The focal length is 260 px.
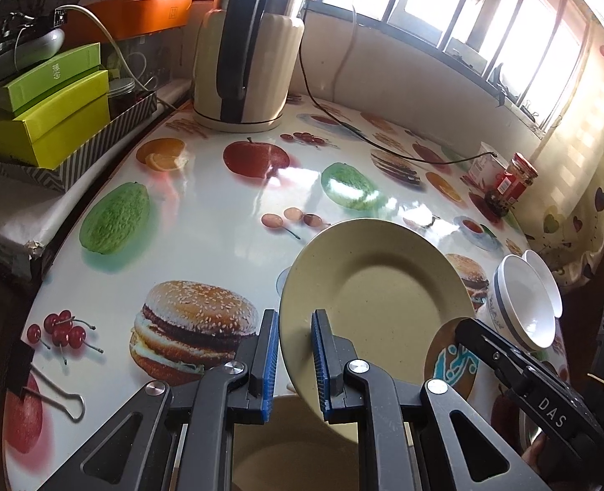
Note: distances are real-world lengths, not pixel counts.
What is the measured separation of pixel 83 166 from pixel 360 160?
383 mm

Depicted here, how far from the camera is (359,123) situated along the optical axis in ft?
1.52

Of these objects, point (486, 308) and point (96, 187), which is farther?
point (96, 187)

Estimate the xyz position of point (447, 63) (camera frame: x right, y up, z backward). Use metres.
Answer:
(0.330, 0.407, -0.394)

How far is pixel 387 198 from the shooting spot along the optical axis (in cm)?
31.9

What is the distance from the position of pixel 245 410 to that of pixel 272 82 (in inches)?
13.73

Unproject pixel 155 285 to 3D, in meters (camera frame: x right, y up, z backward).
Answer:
(-0.114, -0.030, -0.175)

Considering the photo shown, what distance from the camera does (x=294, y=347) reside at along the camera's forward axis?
0.374 feet

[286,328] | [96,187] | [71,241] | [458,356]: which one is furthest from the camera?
[96,187]

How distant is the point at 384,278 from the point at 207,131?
11.89 inches

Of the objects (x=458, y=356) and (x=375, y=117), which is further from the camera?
(x=375, y=117)

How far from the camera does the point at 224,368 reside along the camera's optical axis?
75 millimetres

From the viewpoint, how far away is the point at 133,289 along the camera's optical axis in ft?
0.55

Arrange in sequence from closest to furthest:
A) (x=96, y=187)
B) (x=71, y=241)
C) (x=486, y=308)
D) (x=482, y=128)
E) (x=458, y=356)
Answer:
1. (x=458, y=356)
2. (x=71, y=241)
3. (x=486, y=308)
4. (x=96, y=187)
5. (x=482, y=128)

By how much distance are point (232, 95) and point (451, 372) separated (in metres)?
0.33

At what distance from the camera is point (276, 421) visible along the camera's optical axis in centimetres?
12.8

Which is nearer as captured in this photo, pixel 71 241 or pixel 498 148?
pixel 71 241

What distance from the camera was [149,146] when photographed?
269 mm

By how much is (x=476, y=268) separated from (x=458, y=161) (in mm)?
364

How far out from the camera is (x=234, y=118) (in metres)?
0.31

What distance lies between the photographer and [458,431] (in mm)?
48

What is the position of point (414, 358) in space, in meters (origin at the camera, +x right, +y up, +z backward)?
(0.070, -0.069, -0.137)

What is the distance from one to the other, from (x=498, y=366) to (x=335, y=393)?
122mm
